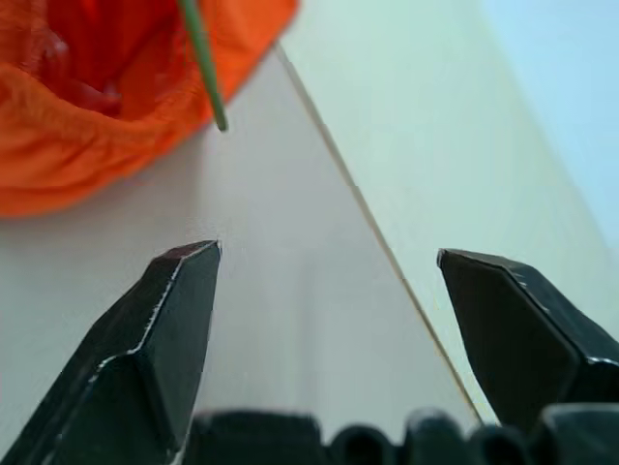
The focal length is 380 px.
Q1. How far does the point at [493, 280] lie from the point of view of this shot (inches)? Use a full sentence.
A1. The point at [493, 280] is at a depth of 3.0 inches.

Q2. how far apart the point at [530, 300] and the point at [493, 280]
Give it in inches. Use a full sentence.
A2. Measured in 3D, the distance from the point at [530, 300] to the point at [493, 280] is 0.4 inches.

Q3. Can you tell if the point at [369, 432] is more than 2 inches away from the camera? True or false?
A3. True

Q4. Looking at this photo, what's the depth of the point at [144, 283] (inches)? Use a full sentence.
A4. The distance from the camera to the point at [144, 283] is 2.7 inches.

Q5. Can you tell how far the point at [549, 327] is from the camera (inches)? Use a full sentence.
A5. Measured from the camera, the point at [549, 327] is 2.4 inches away.

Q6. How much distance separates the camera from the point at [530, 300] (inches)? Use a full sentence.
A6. Along the camera's viewing axis, the point at [530, 300] is 2.6 inches out.

